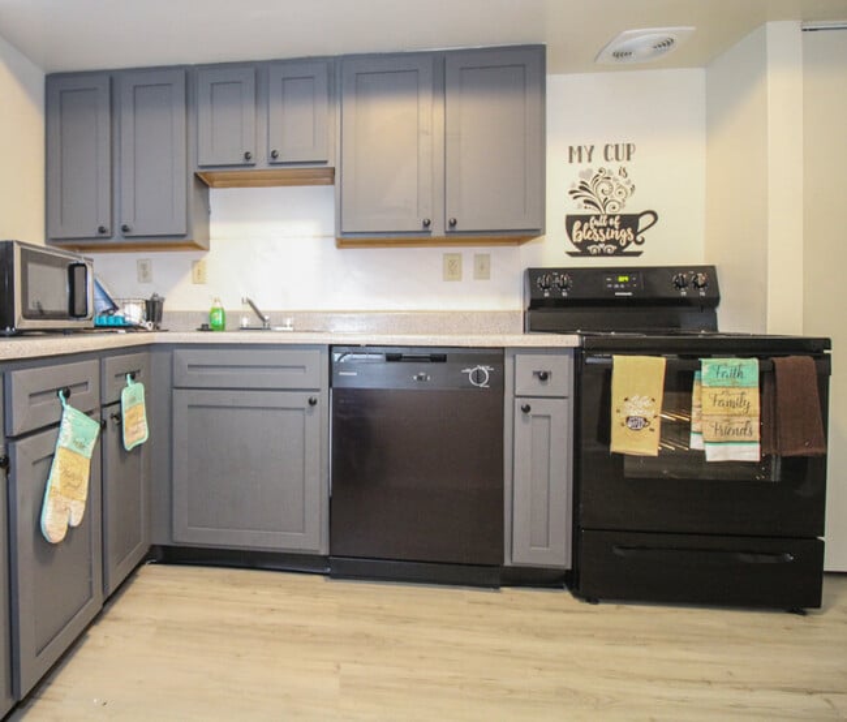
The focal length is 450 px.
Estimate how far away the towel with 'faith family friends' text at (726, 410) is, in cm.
144.8
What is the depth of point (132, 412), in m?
1.561
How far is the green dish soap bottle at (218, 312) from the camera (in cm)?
216.4
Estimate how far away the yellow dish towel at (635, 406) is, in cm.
147.9
